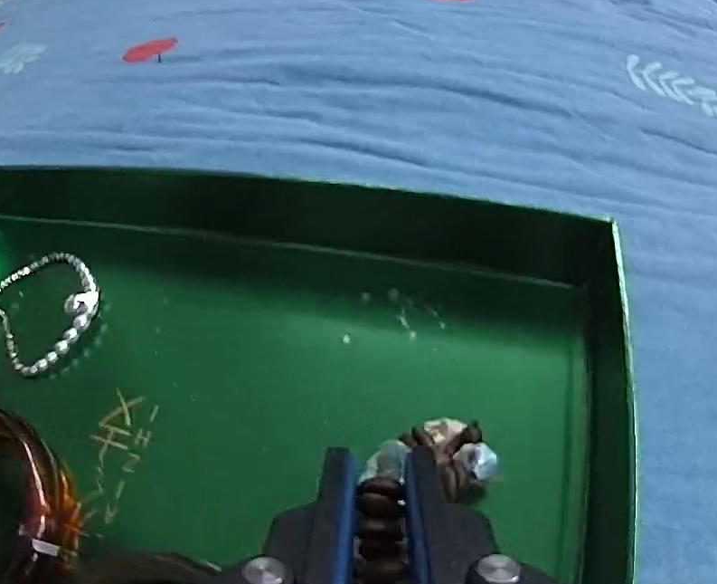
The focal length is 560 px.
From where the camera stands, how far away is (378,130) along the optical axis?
0.923 feet

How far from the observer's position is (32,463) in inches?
5.61

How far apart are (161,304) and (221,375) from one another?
43 mm

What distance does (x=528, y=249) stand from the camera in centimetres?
18.6

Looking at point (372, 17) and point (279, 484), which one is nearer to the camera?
point (279, 484)

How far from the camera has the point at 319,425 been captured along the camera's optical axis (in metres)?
0.166

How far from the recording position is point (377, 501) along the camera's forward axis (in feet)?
0.362

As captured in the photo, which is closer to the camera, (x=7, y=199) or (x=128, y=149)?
(x=7, y=199)

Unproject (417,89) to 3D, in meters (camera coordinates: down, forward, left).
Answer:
(-0.119, 0.310, -0.034)

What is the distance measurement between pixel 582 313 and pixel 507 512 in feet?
0.247

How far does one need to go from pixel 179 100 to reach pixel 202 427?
23.1 cm

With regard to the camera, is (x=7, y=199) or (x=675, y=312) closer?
(x=675, y=312)

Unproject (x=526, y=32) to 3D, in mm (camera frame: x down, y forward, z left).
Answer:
(-197, 374, -125)

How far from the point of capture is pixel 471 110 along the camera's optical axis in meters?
0.292

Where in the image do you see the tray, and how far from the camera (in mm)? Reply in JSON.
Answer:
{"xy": [617, 340], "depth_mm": 144}

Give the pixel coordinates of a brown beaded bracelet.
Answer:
(378, 521)

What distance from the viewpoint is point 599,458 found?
13.9cm

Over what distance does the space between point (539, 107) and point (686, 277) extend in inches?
5.54

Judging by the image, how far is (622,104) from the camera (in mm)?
301
